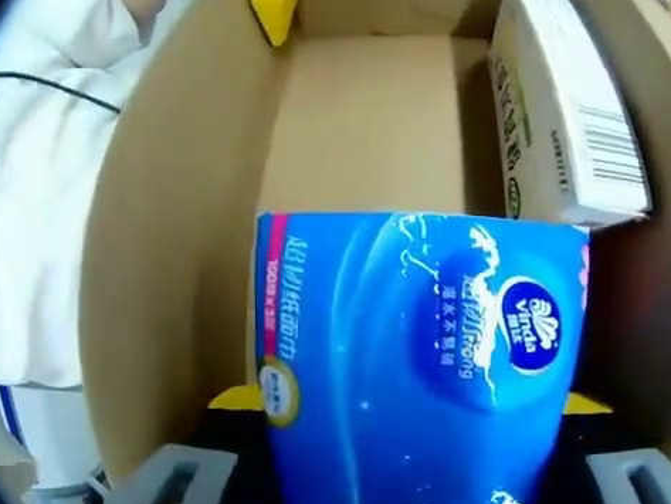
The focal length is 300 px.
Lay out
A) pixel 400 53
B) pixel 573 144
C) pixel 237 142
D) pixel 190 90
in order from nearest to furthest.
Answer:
pixel 573 144
pixel 190 90
pixel 237 142
pixel 400 53

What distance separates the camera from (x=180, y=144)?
3.48 inches

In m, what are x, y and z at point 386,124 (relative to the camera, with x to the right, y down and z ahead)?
(0.023, -0.063, 0.137)

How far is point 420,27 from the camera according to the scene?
0.14 m

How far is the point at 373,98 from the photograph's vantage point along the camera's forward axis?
0.465ft

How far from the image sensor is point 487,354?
0.188ft

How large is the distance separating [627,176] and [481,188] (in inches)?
2.90

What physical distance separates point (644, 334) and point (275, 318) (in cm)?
10.7

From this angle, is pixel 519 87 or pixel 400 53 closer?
pixel 519 87

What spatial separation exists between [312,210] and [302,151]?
0.108ft

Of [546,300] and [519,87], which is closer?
[546,300]

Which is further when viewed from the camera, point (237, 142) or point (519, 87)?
point (237, 142)

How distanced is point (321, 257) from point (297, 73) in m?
0.14

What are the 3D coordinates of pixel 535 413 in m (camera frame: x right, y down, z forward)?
(0.046, 0.040, 0.052)

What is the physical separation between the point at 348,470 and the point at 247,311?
0.298 feet

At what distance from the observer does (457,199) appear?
0.404ft

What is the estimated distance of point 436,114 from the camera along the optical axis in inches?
5.23

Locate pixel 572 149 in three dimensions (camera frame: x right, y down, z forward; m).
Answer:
(0.059, -0.028, 0.056)

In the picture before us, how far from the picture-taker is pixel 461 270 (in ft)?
0.20

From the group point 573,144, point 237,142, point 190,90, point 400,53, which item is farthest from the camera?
point 400,53

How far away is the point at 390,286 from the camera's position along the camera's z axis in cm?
6.6

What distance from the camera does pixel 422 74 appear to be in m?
0.14

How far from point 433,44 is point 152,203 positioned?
168 mm
